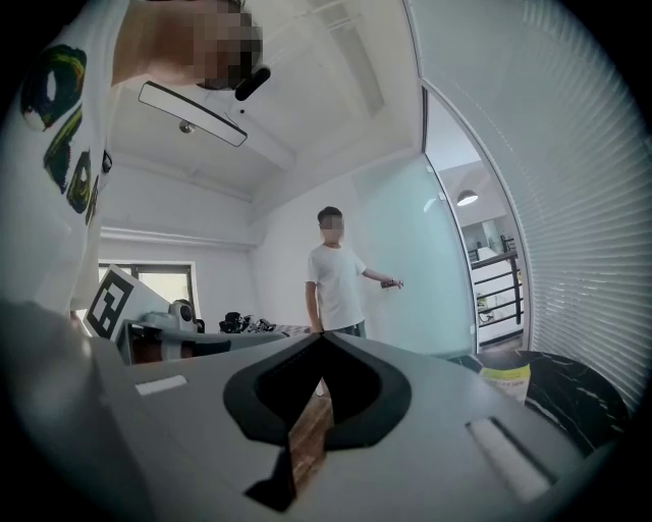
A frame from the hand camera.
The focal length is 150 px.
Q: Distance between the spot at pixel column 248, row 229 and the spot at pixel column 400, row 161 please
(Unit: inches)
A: approximately 106.7 inches
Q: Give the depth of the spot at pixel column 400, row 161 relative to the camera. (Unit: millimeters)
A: approximately 1510 millimeters
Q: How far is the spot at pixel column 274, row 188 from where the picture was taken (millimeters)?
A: approximately 2532 millimeters
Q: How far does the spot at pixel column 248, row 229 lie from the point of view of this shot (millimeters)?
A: approximately 2733 millimeters
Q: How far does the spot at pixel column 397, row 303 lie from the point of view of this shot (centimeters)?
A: approximately 150.7 centimeters
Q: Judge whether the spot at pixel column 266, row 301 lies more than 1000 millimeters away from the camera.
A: yes
